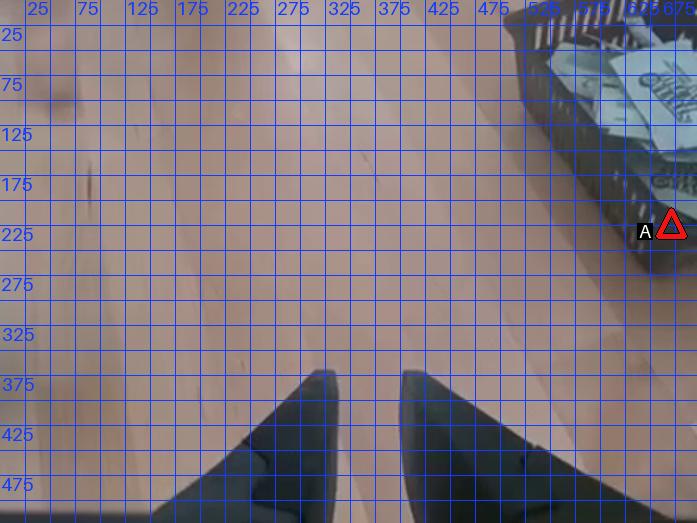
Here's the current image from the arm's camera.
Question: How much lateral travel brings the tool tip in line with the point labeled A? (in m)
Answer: Right: 0.13 meters.

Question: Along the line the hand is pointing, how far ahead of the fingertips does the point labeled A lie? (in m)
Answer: About 0.13 meters.

